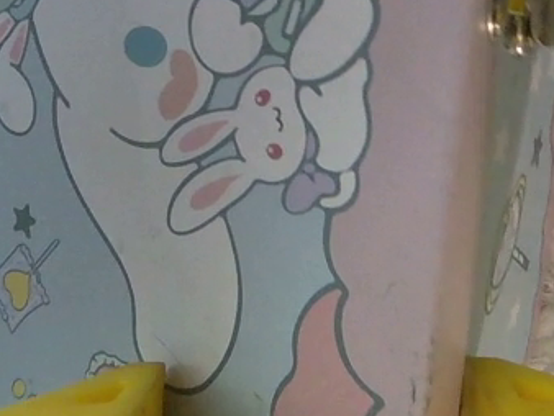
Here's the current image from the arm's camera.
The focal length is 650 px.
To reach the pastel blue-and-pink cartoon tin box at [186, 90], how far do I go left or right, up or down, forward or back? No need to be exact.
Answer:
Left 2 cm, up 4 cm, forward 1 cm.
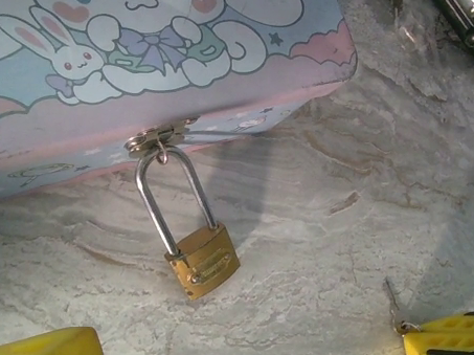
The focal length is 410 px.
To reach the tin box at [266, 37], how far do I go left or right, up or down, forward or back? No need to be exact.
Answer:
Left 1 cm, up 6 cm, forward 10 cm.
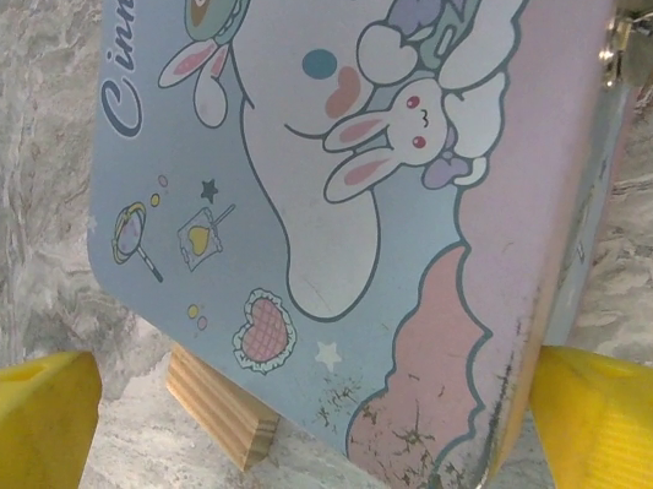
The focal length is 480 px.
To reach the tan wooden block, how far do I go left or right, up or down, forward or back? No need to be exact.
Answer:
Left 4 cm, down 10 cm, forward 8 cm.
